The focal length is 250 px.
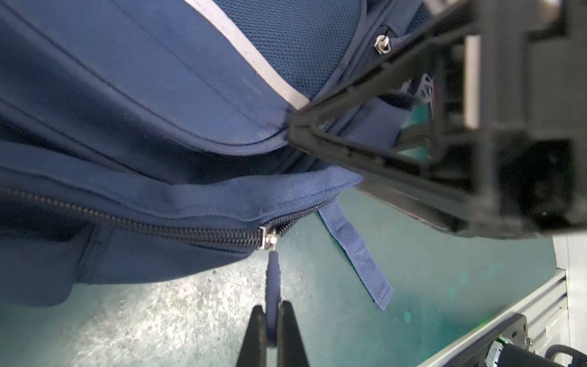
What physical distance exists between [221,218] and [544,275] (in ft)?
2.046

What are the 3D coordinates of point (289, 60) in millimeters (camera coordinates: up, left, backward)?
(66, 3, -144)

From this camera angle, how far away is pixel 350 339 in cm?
24.1

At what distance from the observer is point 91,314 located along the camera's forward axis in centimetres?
13.2

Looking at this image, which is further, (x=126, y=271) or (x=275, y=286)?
(x=126, y=271)

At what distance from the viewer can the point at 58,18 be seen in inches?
3.27

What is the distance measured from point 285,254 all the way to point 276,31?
0.486 ft

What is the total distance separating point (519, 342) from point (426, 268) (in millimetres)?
245

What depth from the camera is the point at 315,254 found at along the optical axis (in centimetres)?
22.1

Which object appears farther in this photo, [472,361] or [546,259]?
[546,259]

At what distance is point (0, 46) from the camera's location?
8.0 cm

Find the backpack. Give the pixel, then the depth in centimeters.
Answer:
(105, 59), 9.1 centimeters

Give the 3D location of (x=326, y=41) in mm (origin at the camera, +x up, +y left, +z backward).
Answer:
(81, -19, -156)

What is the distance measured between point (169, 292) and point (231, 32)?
0.149 metres

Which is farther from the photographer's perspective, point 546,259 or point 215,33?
point 546,259

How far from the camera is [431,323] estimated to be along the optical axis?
310mm

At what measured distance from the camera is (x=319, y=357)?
221mm

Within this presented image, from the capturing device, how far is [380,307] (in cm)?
26.4
